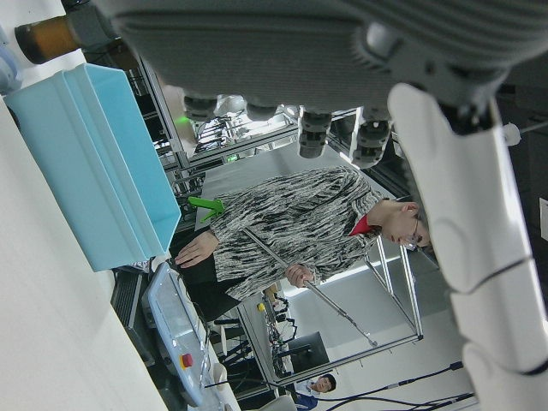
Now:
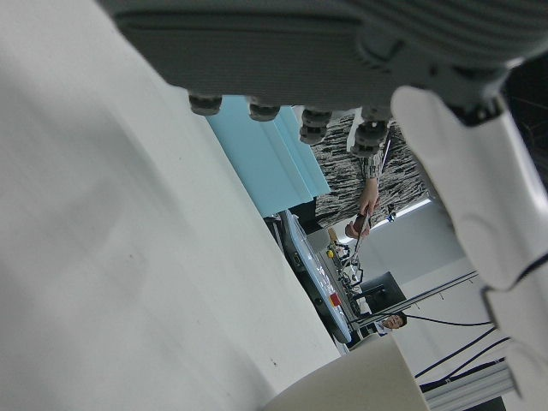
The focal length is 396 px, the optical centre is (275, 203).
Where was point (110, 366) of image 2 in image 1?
out of view
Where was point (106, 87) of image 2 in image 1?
out of view
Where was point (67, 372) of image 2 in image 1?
out of view
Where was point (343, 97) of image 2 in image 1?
on the gripper
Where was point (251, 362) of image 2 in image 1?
out of view
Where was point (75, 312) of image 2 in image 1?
out of view
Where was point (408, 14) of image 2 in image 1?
on the gripper
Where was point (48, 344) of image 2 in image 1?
out of view
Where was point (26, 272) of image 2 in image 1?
out of view
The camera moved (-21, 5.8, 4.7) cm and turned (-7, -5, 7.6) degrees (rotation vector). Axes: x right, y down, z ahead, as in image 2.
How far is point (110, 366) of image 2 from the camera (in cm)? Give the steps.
Same point in image 1: out of view, so can't triangulate
Depth by eye ~ 15.0 cm
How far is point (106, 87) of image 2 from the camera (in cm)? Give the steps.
Same point in image 1: out of view, so can't triangulate
Depth by eye ~ 26.7 cm
